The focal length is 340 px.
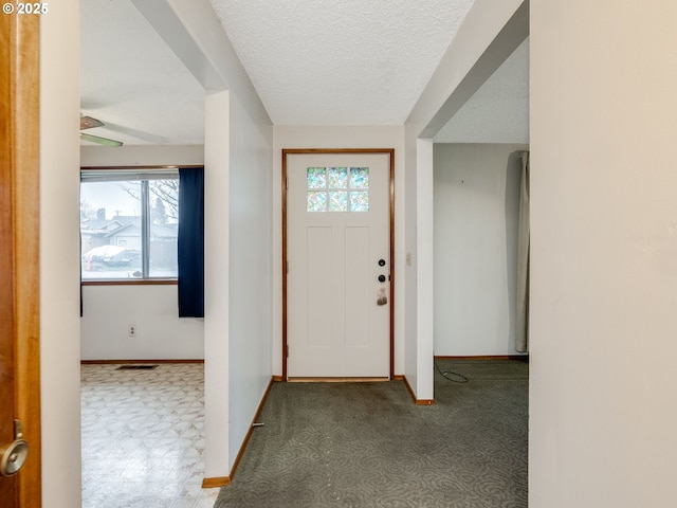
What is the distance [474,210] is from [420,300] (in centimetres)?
162

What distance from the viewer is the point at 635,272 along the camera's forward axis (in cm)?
75

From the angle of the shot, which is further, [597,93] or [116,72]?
[116,72]

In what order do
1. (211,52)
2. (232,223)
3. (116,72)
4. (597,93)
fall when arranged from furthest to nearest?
(116,72) > (232,223) > (211,52) > (597,93)

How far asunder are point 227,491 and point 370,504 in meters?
0.73

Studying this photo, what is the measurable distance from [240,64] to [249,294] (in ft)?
4.66

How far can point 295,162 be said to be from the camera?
127 inches

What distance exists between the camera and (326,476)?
73.4 inches

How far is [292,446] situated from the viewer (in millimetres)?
2146

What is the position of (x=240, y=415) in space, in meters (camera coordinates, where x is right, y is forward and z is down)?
(-0.59, 2.06, 0.97)

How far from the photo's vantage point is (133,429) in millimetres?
2410

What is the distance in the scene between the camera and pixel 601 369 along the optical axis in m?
0.84

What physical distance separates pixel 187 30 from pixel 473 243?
3.34m

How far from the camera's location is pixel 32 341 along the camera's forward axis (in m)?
0.62

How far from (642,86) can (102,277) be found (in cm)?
448

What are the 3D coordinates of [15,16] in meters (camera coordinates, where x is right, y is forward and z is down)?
(-0.54, 0.58, -0.40)

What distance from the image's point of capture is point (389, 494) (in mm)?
1731

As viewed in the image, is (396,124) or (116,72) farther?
(396,124)

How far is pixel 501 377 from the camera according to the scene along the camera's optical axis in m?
3.29

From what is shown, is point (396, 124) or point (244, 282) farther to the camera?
point (396, 124)

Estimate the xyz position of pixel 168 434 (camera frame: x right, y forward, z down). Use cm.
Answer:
(-115, 234, 123)

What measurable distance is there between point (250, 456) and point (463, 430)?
140cm

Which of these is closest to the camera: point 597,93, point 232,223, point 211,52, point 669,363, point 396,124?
point 669,363
